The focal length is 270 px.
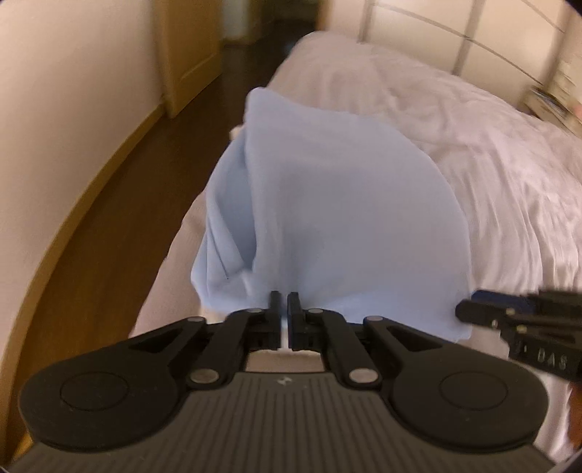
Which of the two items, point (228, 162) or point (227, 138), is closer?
point (228, 162)

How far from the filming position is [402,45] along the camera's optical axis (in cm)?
148.2

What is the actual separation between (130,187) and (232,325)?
1.29 m

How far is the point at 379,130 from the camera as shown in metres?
0.29

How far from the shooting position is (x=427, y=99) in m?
0.52

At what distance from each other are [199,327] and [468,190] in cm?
45.0

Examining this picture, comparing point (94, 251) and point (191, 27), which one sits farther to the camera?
point (191, 27)

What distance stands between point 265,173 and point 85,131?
116.0cm

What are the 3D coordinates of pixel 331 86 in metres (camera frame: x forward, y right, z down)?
(0.549, 0.099, -0.349)

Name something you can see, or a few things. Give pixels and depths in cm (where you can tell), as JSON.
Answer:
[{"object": "light blue garment", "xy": [338, 203]}, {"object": "wooden door", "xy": [189, 54], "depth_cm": 134.3}, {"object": "white bed", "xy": [501, 153], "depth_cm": 44.9}]

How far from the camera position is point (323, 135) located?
25.5cm

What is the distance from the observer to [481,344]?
0.818 feet

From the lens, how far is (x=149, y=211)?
107.1cm

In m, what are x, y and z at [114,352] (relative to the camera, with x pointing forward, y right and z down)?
(0.064, -0.052, 0.034)

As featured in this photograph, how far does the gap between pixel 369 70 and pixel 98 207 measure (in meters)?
1.24

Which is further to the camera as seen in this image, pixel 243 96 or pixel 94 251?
pixel 243 96

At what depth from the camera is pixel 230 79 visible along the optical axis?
1847mm

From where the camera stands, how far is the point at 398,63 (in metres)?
0.82
